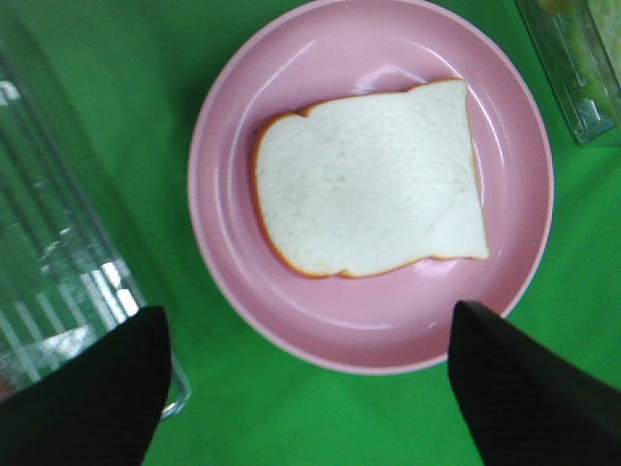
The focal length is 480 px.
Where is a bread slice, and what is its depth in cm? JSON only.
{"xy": [365, 180], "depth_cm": 26.2}
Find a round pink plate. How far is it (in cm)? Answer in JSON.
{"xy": [384, 324], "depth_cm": 28.7}
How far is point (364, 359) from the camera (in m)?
0.27
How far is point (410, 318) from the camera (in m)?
0.29
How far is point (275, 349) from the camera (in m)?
0.28
